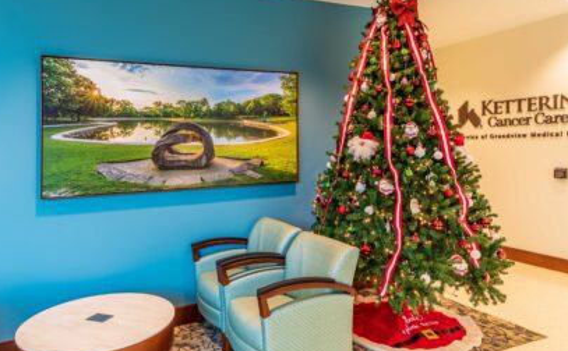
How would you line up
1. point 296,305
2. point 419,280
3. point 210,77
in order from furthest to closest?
point 210,77 → point 419,280 → point 296,305

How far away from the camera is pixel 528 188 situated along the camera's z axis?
562cm

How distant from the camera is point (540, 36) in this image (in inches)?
210

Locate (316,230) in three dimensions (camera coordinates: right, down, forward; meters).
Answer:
(0.27, 0.47, 3.70)

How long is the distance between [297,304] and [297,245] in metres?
0.68

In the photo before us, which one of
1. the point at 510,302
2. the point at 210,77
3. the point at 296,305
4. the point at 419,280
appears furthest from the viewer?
the point at 510,302

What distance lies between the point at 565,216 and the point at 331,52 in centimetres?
344

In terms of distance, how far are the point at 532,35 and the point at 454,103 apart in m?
1.39

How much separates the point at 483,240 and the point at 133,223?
272 centimetres

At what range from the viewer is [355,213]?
131 inches

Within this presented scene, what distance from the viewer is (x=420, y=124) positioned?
3.33 m

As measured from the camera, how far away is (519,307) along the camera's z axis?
4.24 meters

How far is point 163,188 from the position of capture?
355 cm

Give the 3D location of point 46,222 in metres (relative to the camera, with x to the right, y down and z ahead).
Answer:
(-1.83, 0.36, 3.14)

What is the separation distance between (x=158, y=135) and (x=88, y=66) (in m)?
0.77

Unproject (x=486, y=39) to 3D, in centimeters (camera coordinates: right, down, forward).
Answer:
(274, -186, 592)

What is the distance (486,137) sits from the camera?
240 inches

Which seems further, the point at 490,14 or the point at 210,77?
the point at 490,14

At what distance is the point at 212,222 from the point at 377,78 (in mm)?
1901

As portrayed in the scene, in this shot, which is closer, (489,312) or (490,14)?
(489,312)

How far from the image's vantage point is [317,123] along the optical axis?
172 inches

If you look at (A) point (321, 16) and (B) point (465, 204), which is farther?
(A) point (321, 16)

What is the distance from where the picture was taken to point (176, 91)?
3.54 metres
